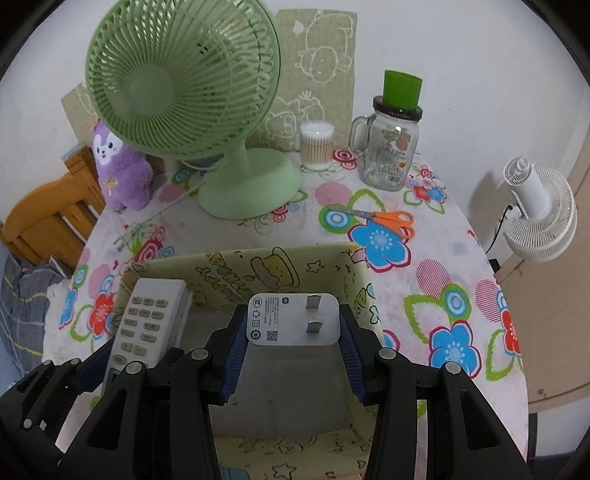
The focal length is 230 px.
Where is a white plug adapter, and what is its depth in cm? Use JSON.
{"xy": [292, 323], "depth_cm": 10.8}
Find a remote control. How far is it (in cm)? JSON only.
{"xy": [151, 319], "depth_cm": 12.2}
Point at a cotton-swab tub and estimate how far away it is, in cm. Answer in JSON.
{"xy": [317, 146], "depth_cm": 34.2}
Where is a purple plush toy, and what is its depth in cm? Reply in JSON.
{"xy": [118, 170], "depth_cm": 29.5}
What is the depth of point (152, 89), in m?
0.124
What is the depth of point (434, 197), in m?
0.333
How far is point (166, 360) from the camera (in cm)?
10.7
